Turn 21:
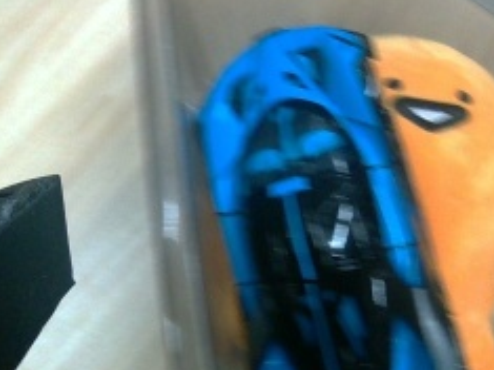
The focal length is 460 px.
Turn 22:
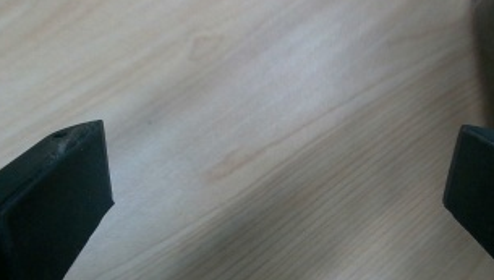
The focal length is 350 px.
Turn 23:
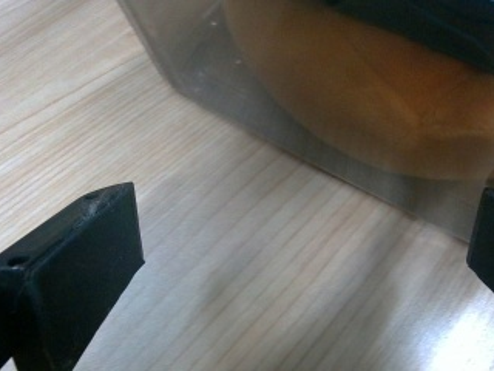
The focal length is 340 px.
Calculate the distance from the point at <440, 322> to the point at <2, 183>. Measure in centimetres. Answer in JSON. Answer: {"result_cm": 18.6}
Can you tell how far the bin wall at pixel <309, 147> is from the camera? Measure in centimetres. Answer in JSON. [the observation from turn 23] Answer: {"result_cm": 13.8}
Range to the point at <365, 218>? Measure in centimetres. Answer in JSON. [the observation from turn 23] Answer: {"result_cm": 13.3}
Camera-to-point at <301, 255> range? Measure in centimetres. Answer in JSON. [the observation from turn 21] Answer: {"result_cm": 13.5}
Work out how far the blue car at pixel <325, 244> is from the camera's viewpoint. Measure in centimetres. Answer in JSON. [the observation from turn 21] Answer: {"result_cm": 13.3}
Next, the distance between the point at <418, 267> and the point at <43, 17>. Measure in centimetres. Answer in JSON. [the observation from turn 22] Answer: {"result_cm": 22.0}
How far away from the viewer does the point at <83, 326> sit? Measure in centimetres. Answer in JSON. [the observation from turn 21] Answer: {"result_cm": 24.2}
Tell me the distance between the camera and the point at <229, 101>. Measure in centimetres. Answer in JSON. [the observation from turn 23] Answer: {"result_cm": 14.7}
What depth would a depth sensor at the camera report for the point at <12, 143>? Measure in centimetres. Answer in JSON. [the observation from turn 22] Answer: {"result_cm": 16.2}
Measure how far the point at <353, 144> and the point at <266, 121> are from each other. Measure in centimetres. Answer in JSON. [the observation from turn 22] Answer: {"result_cm": 4.2}
